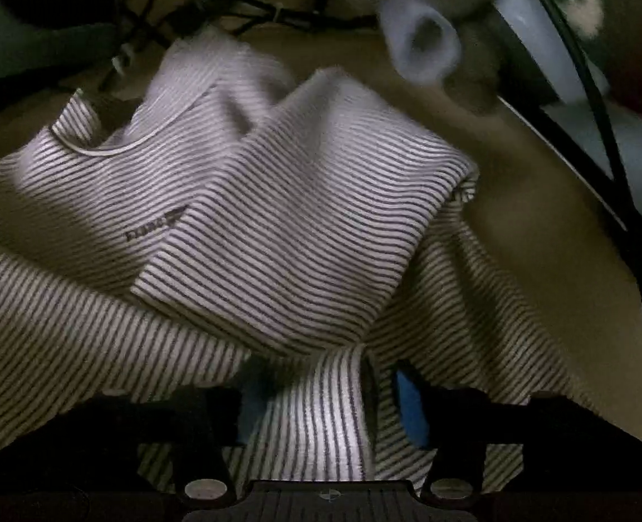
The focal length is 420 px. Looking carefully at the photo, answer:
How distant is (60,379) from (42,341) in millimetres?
18

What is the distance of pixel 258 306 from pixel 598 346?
0.654 feet

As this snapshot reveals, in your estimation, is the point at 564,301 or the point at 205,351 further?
the point at 564,301

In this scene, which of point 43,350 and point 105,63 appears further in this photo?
point 105,63

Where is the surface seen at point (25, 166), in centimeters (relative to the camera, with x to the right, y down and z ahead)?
(-17.5, -5.7, 19.8)

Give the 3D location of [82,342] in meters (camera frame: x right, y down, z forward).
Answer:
(-0.090, 0.030, 0.138)

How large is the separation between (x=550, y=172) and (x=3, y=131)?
43.4cm

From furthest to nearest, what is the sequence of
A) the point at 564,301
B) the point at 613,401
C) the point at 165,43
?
the point at 165,43 → the point at 564,301 → the point at 613,401

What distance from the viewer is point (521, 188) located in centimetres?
28.9

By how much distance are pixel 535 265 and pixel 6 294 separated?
0.922ft

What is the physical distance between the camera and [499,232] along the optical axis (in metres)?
0.25

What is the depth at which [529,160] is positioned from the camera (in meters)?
0.32

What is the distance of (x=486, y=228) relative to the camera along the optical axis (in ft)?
0.81

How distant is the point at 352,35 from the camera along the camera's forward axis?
0.41 m

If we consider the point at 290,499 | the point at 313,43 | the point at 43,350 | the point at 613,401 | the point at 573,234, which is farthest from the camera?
the point at 313,43

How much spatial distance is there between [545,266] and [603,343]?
63mm

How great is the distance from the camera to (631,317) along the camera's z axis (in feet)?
0.75

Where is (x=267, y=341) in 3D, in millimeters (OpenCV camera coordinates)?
(-20, 30, 152)

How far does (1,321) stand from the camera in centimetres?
13.1

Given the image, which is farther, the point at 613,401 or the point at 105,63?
the point at 105,63

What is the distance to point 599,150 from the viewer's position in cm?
29.1

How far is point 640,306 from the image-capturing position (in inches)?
9.47

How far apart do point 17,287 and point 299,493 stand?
14.6 cm
